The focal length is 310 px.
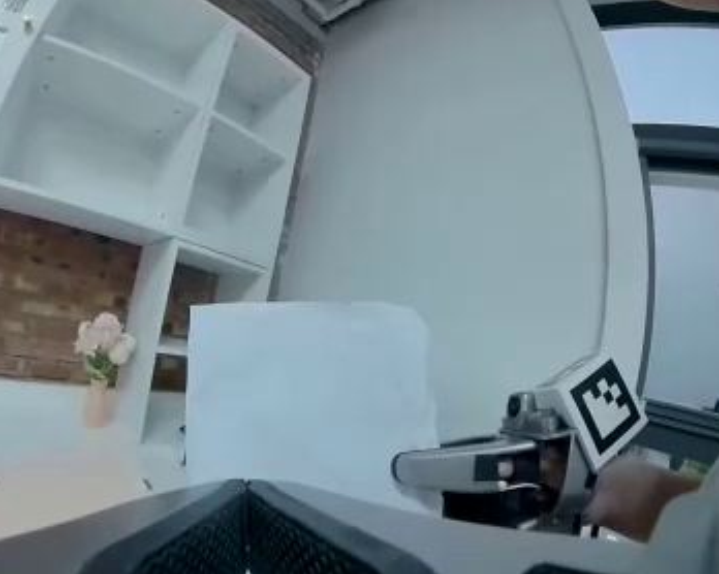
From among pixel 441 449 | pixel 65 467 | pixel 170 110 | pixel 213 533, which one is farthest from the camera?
pixel 170 110

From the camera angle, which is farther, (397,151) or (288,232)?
(288,232)

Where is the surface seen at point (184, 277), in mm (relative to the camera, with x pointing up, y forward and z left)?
(42, 902, 553)

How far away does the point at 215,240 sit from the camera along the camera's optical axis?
2.243 ft

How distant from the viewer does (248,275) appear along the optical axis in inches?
33.07

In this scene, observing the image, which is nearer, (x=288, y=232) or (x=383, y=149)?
(x=383, y=149)

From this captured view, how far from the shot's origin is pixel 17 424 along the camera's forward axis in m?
0.374

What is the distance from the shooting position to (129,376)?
0.600 meters

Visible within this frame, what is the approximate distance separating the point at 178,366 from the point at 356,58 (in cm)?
152.7

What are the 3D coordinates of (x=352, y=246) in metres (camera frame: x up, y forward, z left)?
(0.141, 1.127, 0.023)

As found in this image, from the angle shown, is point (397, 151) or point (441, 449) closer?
point (441, 449)

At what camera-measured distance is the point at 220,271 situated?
2.830 ft

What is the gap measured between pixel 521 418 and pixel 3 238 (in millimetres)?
1053

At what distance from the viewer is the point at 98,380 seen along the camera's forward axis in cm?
54.6

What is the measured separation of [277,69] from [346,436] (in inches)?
41.65

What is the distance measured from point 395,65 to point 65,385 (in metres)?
1.622

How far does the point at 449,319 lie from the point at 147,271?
2.671 feet

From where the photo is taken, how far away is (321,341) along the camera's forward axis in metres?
0.236

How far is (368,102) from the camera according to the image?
1242 mm

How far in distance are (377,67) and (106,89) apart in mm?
1090

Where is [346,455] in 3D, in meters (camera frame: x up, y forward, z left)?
(-0.126, 0.219, 0.004)

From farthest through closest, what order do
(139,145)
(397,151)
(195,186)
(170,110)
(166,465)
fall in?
1. (397,151)
2. (195,186)
3. (139,145)
4. (170,110)
5. (166,465)

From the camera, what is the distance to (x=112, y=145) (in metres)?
0.640
